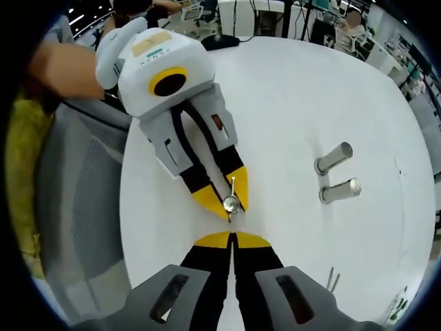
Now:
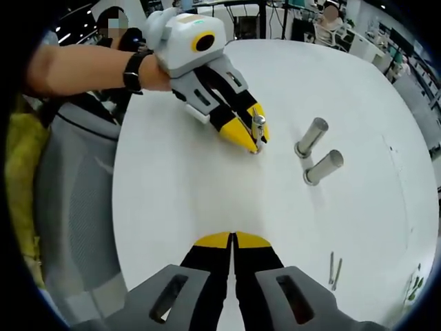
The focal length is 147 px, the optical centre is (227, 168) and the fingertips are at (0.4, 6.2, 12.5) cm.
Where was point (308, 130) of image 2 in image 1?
[332, 152]
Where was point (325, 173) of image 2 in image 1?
[341, 197]
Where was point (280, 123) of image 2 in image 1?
[302, 135]
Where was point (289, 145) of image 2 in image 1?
[309, 160]
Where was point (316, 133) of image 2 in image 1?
[340, 157]
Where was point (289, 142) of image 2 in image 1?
[310, 157]
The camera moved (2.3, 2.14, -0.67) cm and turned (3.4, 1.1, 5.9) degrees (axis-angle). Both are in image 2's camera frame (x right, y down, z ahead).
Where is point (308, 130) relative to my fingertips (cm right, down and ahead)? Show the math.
In image 1: (332, 152)
Lens distortion: significant, but it mostly cancels in the depth
With the camera's turn undone = (332, 152) rotated by (-3.4, -1.1, -5.9) degrees = (325, 151)
Parallax in y = 151 - 130 = 21 px
Pixels from centre = 151 - 168 = -17 px
Depth = (focal length * move down - pixels from centre * move ahead) / parallax = (147 * 2.14 - (-17) * (-0.67)) / 21 = (314.58 - 11.39) / 21 = 303.19 / 21 = 14.4 cm
Right of the camera: about 9.2 cm
Down from the camera: about -4.3 cm
Offset = (right, down, depth) - fingertips = (9.2, -4.3, 14.4) - (0.4, 6.2, 12.5) = (8.8, -10.5, 1.9) cm
Between the fingers? no
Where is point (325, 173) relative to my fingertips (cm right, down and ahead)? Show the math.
In image 1: (341, 197)
Lens distortion: too large to triangulate
Depth by eye: about 13.2 cm
Right of the camera: about 10.5 cm
Down from the camera: about 0.6 cm
Offset = (right, down, depth) - fingertips = (10.5, 0.6, 13.2) - (0.4, 6.2, 12.5) = (10.1, -5.6, 0.7) cm
Between the fingers? no
